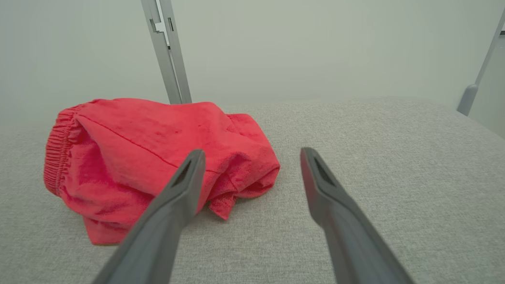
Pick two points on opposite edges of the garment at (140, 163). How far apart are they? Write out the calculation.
Real size ≈ 21.5 cm
Edge pixels: (45, 185), (265, 136)
Size in pixels = √((265 − 45)² + (185 − 136)²) = 225 px
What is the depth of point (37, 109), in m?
0.786
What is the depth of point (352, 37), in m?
0.683
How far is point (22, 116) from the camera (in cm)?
79.6
